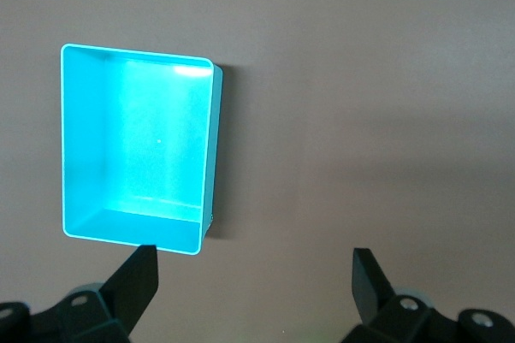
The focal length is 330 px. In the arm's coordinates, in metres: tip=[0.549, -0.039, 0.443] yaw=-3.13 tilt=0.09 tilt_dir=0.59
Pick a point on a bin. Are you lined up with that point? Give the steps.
Bin: at (207, 146)
Spot straight below the gripper: (289, 141)
Error right in the image ≈ -0.125 m
Error up in the image ≈ 0.007 m
Image right, in the arm's axes = (cos(yaw), sin(yaw)) = (cos(-3.13), sin(-3.13)) = (-1.000, -0.012)
Image up, in the arm's axes = (-sin(yaw), cos(yaw)) = (0.012, -1.000)
Move = error right × image right + error up × image up = -0.125 × (-1.000, -0.012) + 0.007 × (0.012, -1.000) = (0.125, -0.005) m
New position = tip + move = (0.549, -0.039) + (0.125, -0.005) = (0.674, -0.044) m
Distance to move = √(0.125² + (-0.005)²) = 0.125 m
Lined up (within 0.02 m)? 0.125 ≥ 0.02, so no
